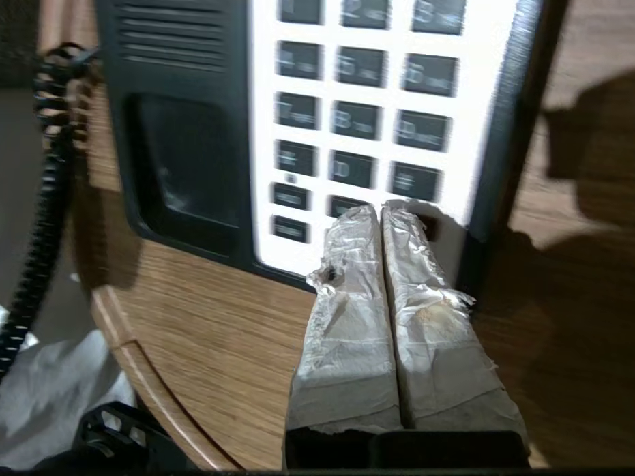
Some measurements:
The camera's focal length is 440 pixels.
[request] How far off is the keys from whoever took this picture? No need to be exact.
[reply] roughly 0.13 m
